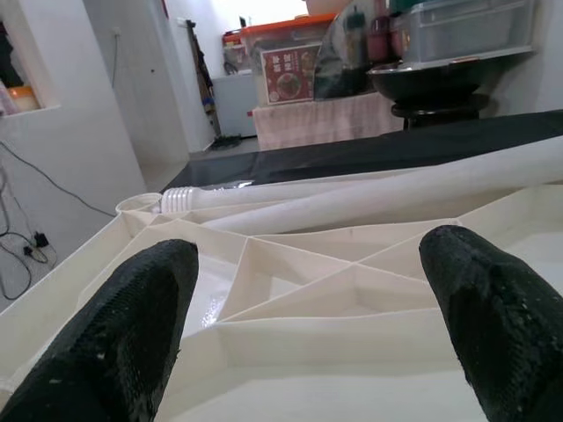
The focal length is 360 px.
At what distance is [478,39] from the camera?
77.8 centimetres

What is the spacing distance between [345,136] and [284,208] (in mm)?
954

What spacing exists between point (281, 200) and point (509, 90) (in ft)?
2.954

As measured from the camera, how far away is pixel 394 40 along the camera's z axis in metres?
1.078

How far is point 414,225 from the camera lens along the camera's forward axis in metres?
0.224

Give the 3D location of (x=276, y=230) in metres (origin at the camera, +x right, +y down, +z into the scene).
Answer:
(-0.006, 0.014, 0.245)

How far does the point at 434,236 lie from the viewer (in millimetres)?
97

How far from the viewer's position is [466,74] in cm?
79.7

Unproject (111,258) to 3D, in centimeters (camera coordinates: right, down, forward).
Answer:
(-14.2, 3.9, 28.7)

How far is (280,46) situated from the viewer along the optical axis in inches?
43.72

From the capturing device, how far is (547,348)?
2.33 inches

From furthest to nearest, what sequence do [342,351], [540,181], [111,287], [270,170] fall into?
[270,170] → [540,181] → [342,351] → [111,287]

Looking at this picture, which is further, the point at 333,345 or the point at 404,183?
the point at 404,183

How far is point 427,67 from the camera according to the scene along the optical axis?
0.790m

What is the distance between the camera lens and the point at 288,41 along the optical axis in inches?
43.40

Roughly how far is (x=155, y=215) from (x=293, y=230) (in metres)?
0.128

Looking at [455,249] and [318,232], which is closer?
[455,249]

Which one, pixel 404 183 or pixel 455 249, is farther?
pixel 404 183

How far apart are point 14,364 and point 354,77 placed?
1.097 metres

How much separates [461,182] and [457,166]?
0.49 inches

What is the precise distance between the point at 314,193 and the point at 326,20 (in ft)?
3.166

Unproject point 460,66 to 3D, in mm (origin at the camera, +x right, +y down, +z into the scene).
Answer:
(381, -316, 775)

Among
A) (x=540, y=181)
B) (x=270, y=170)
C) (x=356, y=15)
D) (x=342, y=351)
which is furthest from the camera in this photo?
(x=356, y=15)
